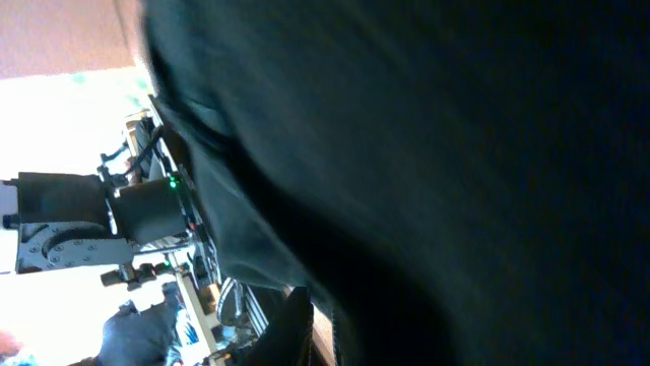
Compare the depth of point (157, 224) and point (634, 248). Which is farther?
point (157, 224)
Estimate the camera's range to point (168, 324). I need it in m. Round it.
1.61
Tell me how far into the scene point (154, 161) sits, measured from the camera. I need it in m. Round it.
0.41
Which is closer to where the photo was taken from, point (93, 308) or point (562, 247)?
point (562, 247)
